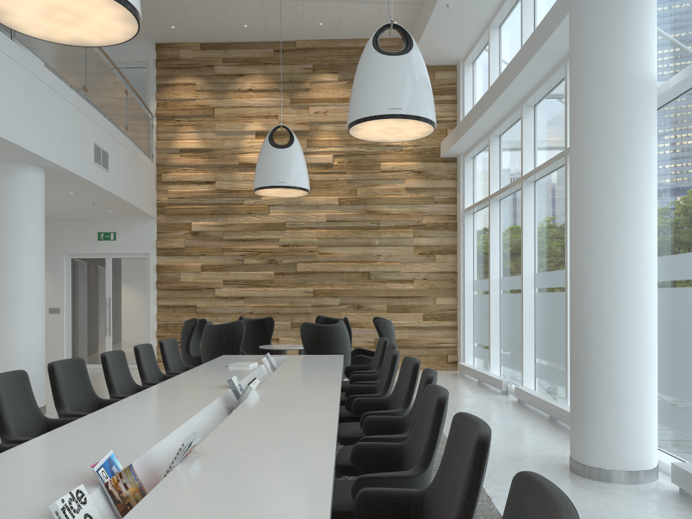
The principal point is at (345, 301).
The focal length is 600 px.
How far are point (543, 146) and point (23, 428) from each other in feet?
23.5

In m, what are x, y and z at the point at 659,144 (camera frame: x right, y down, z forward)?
(2.79, -1.39, 5.32)

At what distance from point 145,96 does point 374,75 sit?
333 inches

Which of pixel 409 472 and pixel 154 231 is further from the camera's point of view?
pixel 154 231

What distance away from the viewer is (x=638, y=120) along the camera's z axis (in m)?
4.61

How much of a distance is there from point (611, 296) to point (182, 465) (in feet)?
11.7

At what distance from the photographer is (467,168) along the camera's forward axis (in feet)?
38.6

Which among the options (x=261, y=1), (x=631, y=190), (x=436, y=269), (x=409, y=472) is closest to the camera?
(x=409, y=472)

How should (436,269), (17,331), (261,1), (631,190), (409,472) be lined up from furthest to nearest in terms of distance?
(436,269)
(261,1)
(17,331)
(631,190)
(409,472)

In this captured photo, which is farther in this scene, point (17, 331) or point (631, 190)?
point (17, 331)

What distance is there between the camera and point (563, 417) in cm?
661

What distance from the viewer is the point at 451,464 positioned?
7.66ft

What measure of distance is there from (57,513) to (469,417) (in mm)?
1460

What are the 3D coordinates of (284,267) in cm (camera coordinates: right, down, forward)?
(-125, -69, 1221)

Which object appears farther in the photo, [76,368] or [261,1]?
[261,1]

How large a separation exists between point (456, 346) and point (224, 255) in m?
5.06

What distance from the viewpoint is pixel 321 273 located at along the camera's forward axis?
12.2 metres

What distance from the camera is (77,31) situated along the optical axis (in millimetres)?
3707

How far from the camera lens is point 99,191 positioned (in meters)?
9.22

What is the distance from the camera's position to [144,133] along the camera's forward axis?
37.8 ft

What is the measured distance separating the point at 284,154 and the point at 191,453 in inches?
273

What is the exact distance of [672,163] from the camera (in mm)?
5119

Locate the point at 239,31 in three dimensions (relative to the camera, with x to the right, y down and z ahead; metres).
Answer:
(-2.09, -5.29, 11.77)
